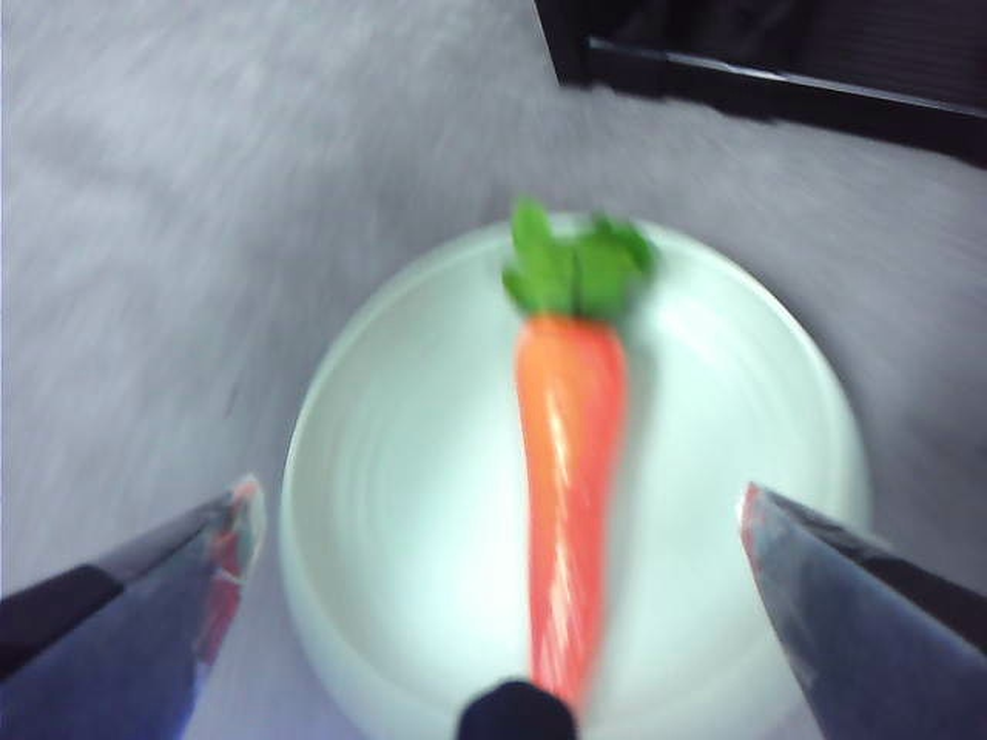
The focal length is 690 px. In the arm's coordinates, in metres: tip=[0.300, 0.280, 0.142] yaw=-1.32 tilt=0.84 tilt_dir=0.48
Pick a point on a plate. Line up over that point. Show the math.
Plate: pixel (406, 497)
Spot straight below the gripper: (582, 582)
Offset right in the image ≈ -0.071 m
Offset up in the image ≈ 0.037 m
Image right, in the arm's axes = (cos(yaw), sin(yaw)) = (cos(-1.32), sin(-1.32)) = (0.248, -0.969)
Image up, in the arm's axes = (-sin(yaw), cos(yaw)) = (0.969, 0.248)
Move = offset right × image right + offset up × image up = -0.071 × (0.248, -0.969) + 0.037 × (0.969, 0.248) = (0.018, 0.078) m
New position = tip + move = (0.300, 0.280) + (0.018, 0.078) = (0.318, 0.358) m
Distance to move = √(0.018² + 0.078²) = 0.080 m
Lined up to begin with (within 0.02 m)? 0.080 ≥ 0.02, so no
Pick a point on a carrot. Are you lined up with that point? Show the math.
Carrot: pixel (574, 284)
Spot straight below the gripper: (582, 582)
Offset right in the image ≈ 0.006 m
Offset up in the image ≈ 0.096 m
Image right, in the arm's axes = (cos(yaw), sin(yaw)) = (cos(-1.32), sin(-1.32)) = (0.248, -0.969)
Image up, in the arm's axes = (-sin(yaw), cos(yaw)) = (0.969, 0.248)
Move = offset right × image right + offset up × image up = 0.006 × (0.248, -0.969) + 0.096 × (0.969, 0.248) = (0.095, 0.018) m
New position = tip + move = (0.300, 0.280) + (0.095, 0.018) = (0.395, 0.298) m
Distance to move = √(0.095² + 0.018²) = 0.097 m
Lined up (within 0.02 m)? 0.097 ≥ 0.02, so no
